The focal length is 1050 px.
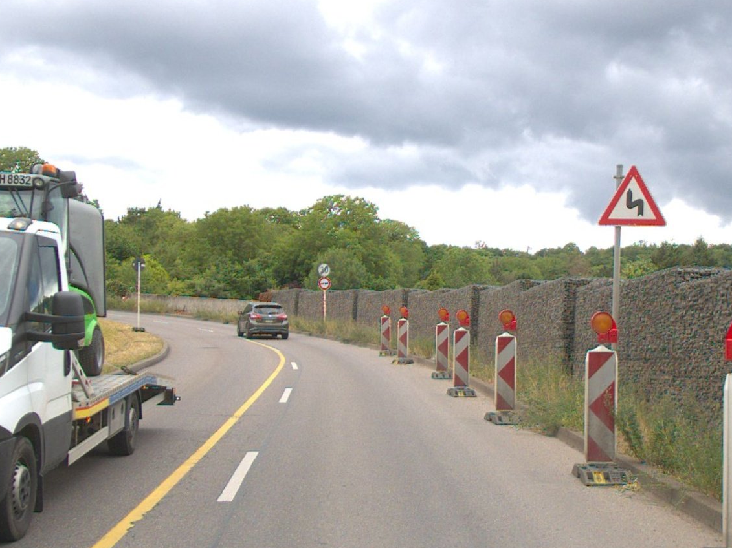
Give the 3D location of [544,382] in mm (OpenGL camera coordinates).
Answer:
(2666, -1545, -15535)

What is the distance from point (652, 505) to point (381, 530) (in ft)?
8.23

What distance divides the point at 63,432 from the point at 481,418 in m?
8.35

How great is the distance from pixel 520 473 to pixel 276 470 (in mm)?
2400

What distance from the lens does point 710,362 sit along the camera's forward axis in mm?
11072

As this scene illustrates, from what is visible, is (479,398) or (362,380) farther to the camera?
(362,380)

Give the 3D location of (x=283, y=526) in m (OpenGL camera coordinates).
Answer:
(-0.60, -1.76, -7.57)

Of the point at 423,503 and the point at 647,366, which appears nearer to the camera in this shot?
the point at 423,503

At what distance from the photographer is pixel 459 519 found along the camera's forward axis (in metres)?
7.80

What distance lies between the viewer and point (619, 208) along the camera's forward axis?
12972mm

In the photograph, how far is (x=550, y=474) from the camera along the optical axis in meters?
10.2

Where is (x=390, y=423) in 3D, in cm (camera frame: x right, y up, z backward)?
(34, -198, -1444)

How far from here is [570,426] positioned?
1286 centimetres

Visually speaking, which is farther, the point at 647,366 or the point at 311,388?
the point at 311,388

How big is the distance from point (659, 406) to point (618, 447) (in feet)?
2.61

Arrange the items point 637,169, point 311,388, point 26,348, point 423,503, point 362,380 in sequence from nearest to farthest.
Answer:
point 26,348 → point 423,503 → point 637,169 → point 311,388 → point 362,380

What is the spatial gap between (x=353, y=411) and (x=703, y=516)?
860cm

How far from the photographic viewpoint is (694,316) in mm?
11678

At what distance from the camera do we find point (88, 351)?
8.76 m

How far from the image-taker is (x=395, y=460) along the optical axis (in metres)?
10.9

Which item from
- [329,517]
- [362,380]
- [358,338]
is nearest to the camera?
[329,517]

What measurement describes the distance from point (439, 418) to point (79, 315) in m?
8.08

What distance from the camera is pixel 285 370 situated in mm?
25529
